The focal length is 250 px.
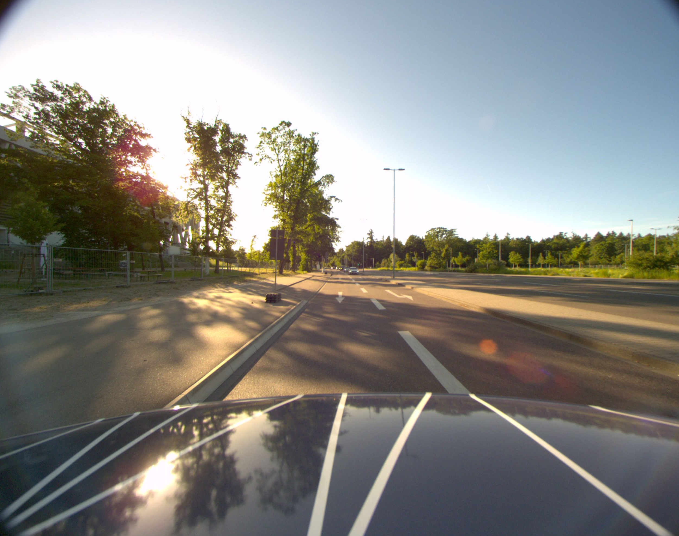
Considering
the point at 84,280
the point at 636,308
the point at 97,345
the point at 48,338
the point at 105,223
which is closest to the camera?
the point at 97,345

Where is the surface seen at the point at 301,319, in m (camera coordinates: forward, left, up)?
(8.14, 1.22, -1.69)

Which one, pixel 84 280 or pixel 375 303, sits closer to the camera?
pixel 375 303

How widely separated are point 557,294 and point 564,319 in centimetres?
783

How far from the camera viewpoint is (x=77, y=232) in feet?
75.3

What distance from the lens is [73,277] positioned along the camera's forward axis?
764 inches

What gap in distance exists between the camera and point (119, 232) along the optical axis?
24.8m

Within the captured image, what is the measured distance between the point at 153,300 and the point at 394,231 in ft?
73.5

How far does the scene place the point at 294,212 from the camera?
34.0m

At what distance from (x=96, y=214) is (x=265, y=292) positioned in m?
23.0

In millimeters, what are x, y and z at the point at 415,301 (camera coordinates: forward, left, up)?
(11083, -3420, -1508)

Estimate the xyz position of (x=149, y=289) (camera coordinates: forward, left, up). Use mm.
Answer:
(14201, 10683, -1192)

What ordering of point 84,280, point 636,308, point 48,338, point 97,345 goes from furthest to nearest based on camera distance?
point 84,280 → point 636,308 → point 48,338 → point 97,345

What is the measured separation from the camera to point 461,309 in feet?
28.9

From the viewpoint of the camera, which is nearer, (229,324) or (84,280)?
(229,324)

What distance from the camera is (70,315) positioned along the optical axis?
7.59m

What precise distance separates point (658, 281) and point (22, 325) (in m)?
33.8

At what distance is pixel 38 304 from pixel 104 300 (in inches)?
65.0

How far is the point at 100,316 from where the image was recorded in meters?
7.55

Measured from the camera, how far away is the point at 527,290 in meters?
14.2

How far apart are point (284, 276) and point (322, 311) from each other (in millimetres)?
24621

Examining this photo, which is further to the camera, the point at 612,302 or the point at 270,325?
the point at 612,302

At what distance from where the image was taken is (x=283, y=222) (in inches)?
1509
